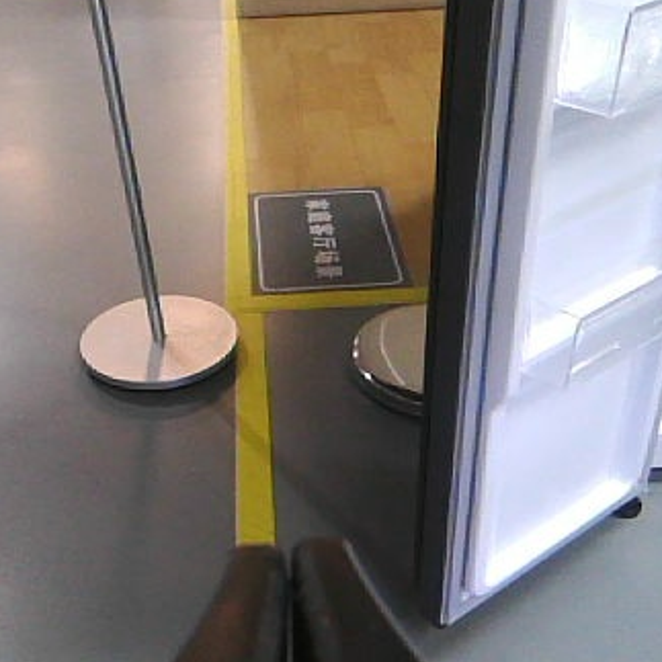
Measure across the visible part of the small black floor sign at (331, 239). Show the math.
Actual size: about 28.8 cm
Edge pixels: (255, 243), (394, 236)
Apparent size = sqrt((394 - 255)^2 + (243 - 236)^2) = 139 px
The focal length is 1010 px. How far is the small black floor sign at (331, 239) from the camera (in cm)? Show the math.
Depth = focal length * actual size / apparent size = 1010 * 28.8 / 139 = 209.3 cm
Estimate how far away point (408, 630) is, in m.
1.235
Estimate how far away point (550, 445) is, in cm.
113.7
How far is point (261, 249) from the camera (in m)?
2.074
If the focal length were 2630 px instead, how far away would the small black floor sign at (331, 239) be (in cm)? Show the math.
Depth = focal length * actual size / apparent size = 2630 * 28.8 / 139 = 544.9 cm
